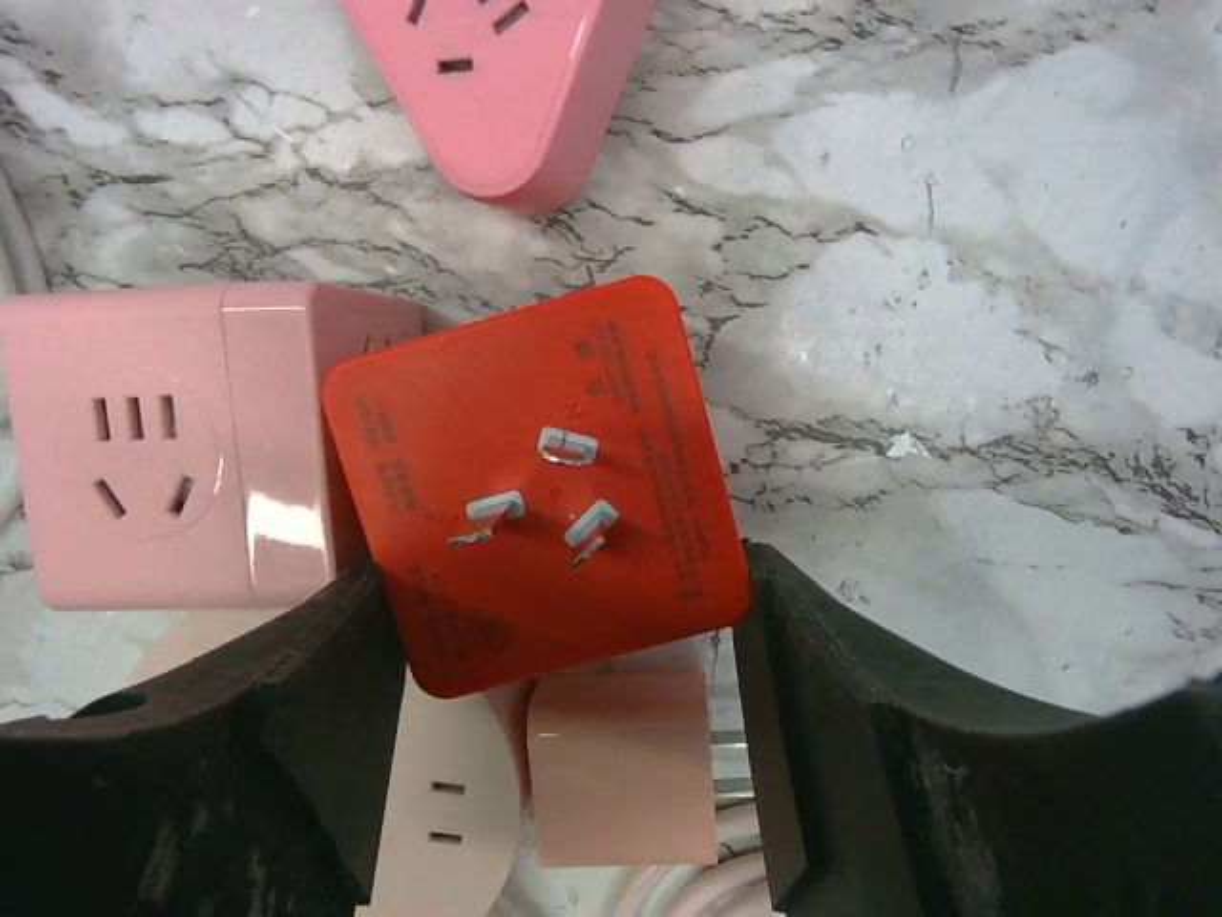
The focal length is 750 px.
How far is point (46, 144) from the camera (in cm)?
18.6
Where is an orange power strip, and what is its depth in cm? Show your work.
Pixel: (527, 453)
Opposite edges: (367, 534), (712, 443)
Apparent span = √((712 − 367)² + (534 − 443)²) = 357 px
Physical span ≈ 5.8 cm
Distance from the camera = focal length × physical span / apparent span = 750 × 5.8 / 357 = 12.2 cm
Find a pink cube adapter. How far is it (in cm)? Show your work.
Pixel: (176, 453)
Opposite edges: (210, 288), (217, 607)
Apparent span = √((217 − 210)² + (607 − 288)²) = 319 px
Physical span ≈ 5.7 cm
Distance from the camera = focal length × physical span / apparent span = 750 × 5.7 / 319 = 13.4 cm
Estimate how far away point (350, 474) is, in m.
0.12
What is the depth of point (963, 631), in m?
0.18
